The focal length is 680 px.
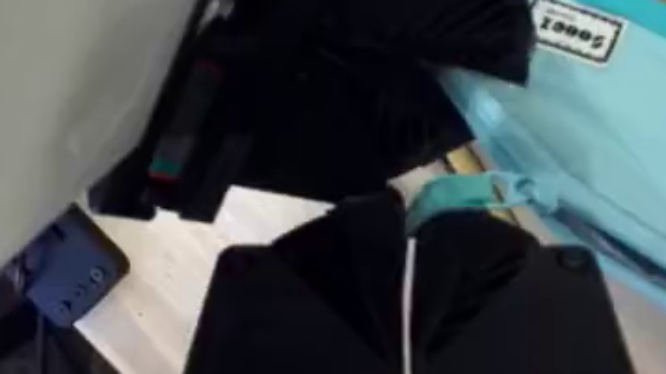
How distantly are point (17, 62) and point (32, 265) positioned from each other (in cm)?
35.8

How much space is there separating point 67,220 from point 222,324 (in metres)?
0.302

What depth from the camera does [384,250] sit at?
14.6 centimetres

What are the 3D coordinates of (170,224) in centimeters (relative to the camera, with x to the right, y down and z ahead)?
(-8.8, 2.0, 38.3)

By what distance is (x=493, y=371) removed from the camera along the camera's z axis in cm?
11.3

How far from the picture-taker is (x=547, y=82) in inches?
8.40

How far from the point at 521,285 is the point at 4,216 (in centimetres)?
9.1

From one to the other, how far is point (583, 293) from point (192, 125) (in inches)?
4.10

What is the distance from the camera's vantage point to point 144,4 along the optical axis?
0.127 meters

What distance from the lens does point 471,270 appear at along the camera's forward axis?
13.9 centimetres

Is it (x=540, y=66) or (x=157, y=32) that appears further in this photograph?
(x=540, y=66)

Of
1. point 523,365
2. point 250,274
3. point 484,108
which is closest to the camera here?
point 523,365

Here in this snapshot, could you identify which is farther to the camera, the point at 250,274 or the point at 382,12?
the point at 382,12

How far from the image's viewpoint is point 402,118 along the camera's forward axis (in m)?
0.206

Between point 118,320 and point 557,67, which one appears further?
point 118,320

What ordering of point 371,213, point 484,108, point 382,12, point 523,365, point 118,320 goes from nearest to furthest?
point 523,365 → point 371,213 → point 382,12 → point 484,108 → point 118,320

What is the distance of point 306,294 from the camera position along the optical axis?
13.1cm

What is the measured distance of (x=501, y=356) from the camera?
116 millimetres

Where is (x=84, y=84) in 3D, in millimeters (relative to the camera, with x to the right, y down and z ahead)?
(-42, -17, 119)

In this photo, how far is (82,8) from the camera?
0.336 feet

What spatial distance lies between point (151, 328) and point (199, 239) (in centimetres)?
7.5

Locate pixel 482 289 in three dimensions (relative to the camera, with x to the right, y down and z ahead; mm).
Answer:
(29, 20, 132)

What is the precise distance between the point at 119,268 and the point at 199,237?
56mm
